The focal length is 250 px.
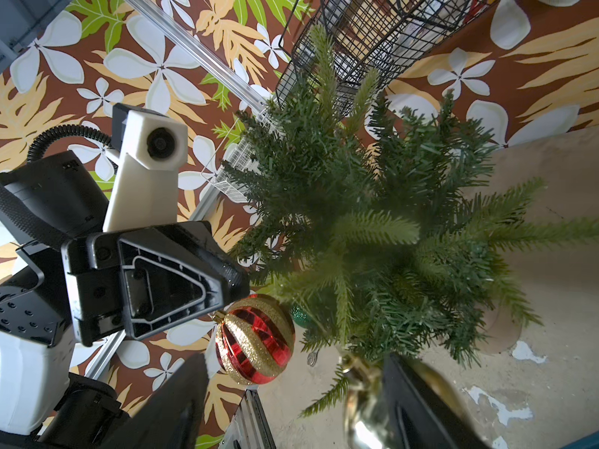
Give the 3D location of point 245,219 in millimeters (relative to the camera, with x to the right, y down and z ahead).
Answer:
(-173, -15, 793)

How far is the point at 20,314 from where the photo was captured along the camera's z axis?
0.23 meters

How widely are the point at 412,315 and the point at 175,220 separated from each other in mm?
201

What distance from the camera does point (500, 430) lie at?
285mm

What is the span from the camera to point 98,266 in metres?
0.15

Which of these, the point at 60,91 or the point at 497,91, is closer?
the point at 497,91

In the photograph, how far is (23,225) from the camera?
0.593 ft

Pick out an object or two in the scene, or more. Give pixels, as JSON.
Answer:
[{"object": "gold ornament", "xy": [362, 412]}]

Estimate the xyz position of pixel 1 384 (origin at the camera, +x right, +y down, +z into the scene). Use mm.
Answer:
(-340, 169, 277)

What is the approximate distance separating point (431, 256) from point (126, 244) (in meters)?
0.26

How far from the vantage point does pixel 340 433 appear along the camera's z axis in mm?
442

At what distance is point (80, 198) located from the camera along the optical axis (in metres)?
0.20

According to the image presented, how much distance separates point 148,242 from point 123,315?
5.4 centimetres

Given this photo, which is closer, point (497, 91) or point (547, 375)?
point (547, 375)

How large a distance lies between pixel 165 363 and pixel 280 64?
80.9cm

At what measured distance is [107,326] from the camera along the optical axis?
0.16m

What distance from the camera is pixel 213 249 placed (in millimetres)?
169

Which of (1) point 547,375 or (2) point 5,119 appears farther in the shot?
(2) point 5,119
